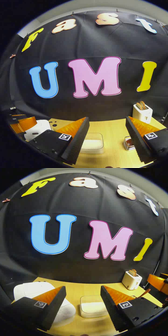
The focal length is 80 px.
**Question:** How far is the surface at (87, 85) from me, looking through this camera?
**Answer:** 512 millimeters.

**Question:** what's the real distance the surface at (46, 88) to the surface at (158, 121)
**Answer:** 1213 millimeters.

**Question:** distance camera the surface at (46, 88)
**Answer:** 567 millimeters.

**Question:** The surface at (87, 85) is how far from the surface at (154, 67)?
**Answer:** 586 millimeters.

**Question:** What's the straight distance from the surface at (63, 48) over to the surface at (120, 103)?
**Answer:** 662 millimeters.

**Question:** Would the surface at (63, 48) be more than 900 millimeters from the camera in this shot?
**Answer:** No.

